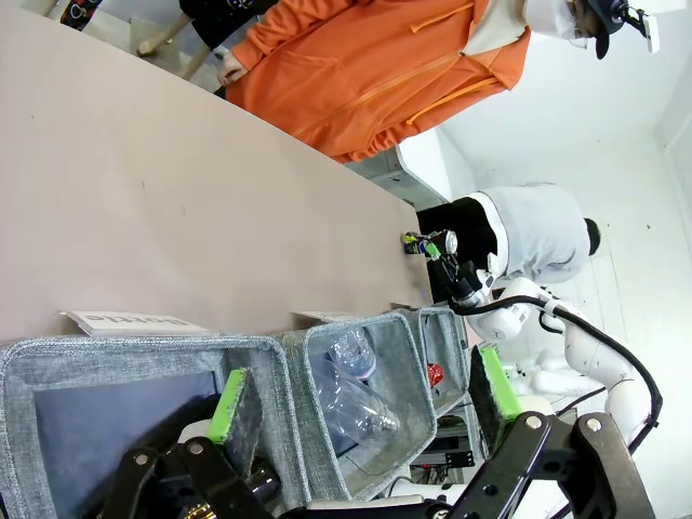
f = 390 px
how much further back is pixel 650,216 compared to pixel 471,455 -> About 3.9 ft further away.
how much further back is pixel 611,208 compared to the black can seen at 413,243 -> About 7.0 ft further away.
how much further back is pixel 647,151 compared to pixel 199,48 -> About 4.3 ft further away.
